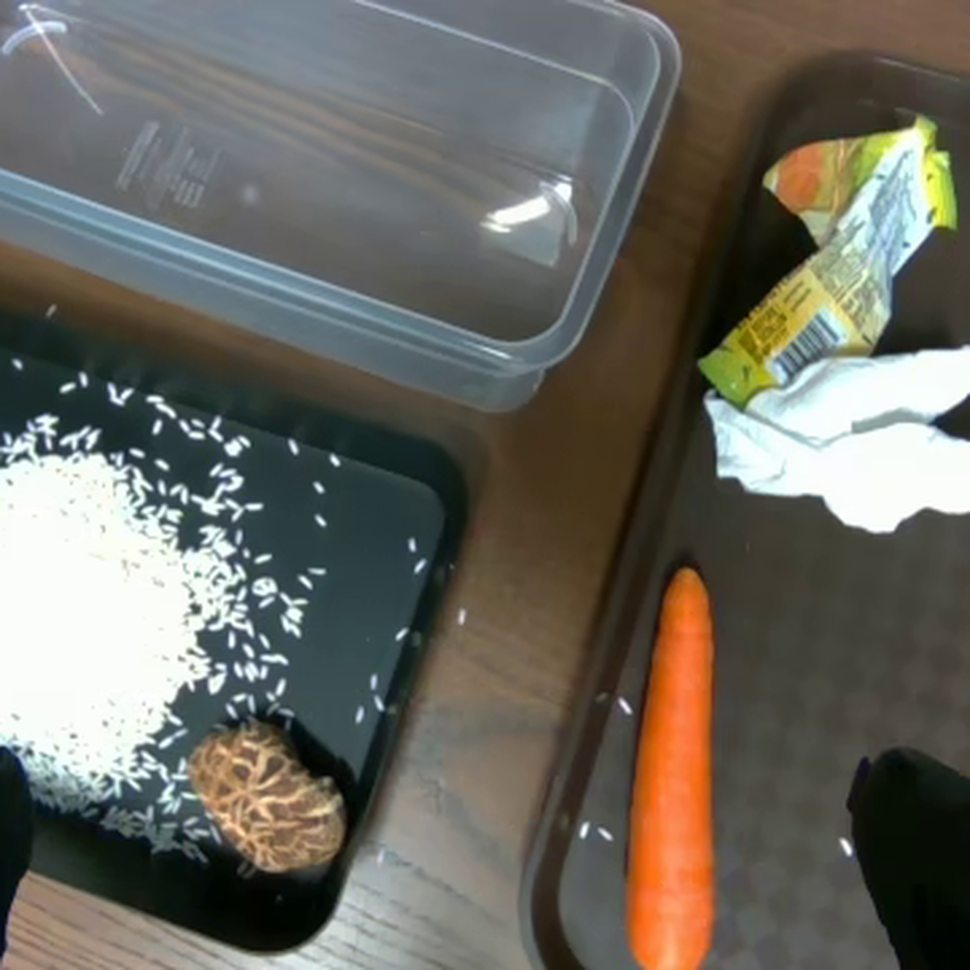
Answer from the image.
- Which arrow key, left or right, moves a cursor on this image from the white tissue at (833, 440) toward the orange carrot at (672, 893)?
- Left.
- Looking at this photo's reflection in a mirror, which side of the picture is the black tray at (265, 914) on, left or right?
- Right.
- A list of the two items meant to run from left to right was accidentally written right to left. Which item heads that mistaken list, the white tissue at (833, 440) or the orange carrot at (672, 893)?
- The white tissue.
